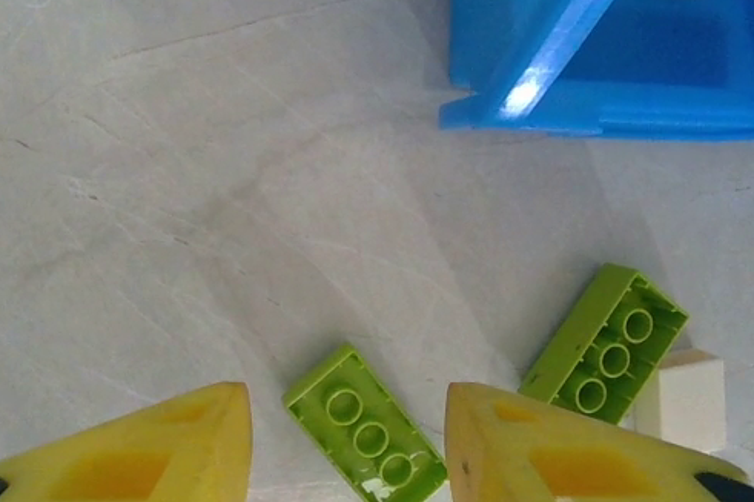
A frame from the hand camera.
If a robot used the loose green brick @ 364,435's position as its estimate of where the tan brick @ 684,401 is, which way would that estimate be off in the image, right or left?

left

If the tan brick @ 684,401 tows the loose green brick @ 364,435 behind it, which way is the pair heading in the image, right or left?

right

